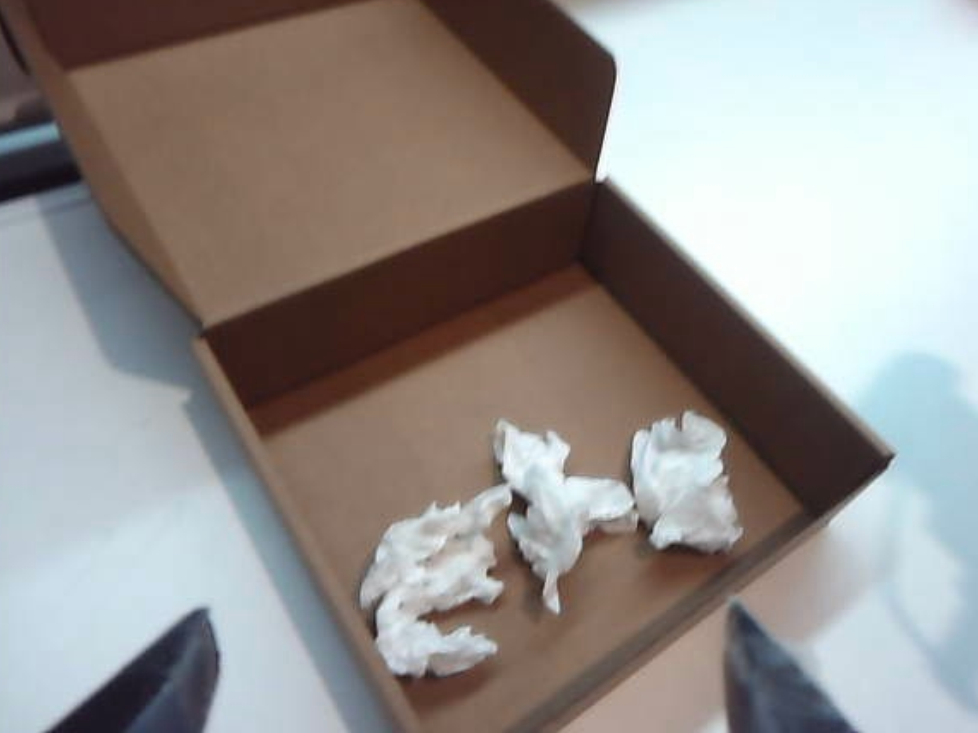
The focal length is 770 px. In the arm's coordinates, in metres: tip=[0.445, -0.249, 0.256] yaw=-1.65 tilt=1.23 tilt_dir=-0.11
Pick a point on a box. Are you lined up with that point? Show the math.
Box: pixel (329, 115)
Where the gripper would land, going straight down: below the image
Offset right in the image ≈ -0.088 m
Offset up in the image ≈ 0.292 m
Image right, in the arm's axes = (cos(yaw), sin(yaw)) = (cos(-1.65), sin(-1.65)) = (-0.079, -0.997)
Image up, in the arm's axes = (-sin(yaw), cos(yaw)) = (0.997, -0.079)
Move = offset right × image right + offset up × image up = -0.088 × (-0.079, -0.997) + 0.292 × (0.997, -0.079) = (0.298, 0.065) m
New position = tip + move = (0.445, -0.249) + (0.298, 0.065) = (0.743, -0.184) m
Distance to move = √(0.298² + 0.065²) = 0.305 m
Lined up (within 0.02 m)? 0.305 ≥ 0.02, so no
